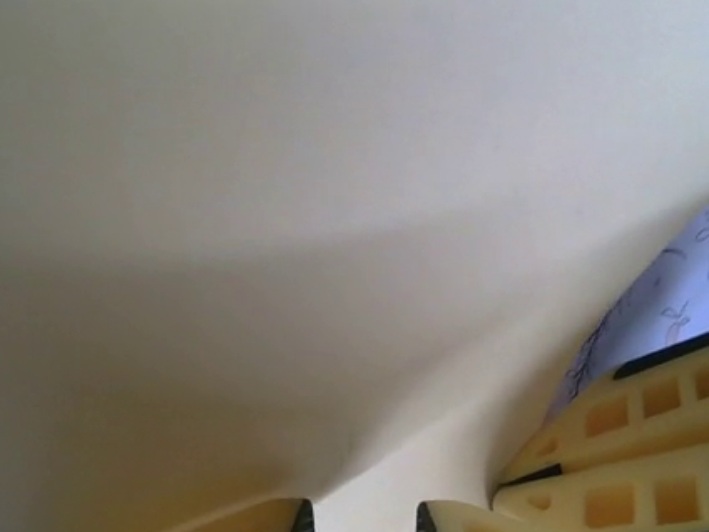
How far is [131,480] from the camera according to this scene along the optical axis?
0.266 feet

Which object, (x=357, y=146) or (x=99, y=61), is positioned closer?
(x=99, y=61)

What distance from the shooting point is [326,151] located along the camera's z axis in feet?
0.293

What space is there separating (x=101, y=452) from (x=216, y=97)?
0.045m

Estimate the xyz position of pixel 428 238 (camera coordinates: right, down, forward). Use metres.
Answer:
(0.012, -0.004, 0.108)

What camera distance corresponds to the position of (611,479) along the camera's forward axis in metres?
0.121

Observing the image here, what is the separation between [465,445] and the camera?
0.426 feet

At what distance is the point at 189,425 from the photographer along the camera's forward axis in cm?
8.5

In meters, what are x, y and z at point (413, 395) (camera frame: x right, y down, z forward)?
(0.011, 0.023, 0.115)

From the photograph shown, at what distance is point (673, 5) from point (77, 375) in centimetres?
14.1

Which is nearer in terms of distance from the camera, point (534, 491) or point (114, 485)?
point (114, 485)

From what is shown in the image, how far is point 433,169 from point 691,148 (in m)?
0.103

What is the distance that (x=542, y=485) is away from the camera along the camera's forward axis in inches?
5.15

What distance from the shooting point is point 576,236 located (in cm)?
14.1

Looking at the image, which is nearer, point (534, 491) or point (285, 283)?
point (285, 283)

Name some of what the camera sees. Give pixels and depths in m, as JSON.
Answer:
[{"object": "sheet", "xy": [313, 139], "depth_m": 0.087}]

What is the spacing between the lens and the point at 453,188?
0.358ft

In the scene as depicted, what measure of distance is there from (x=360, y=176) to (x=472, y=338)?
4.4 centimetres
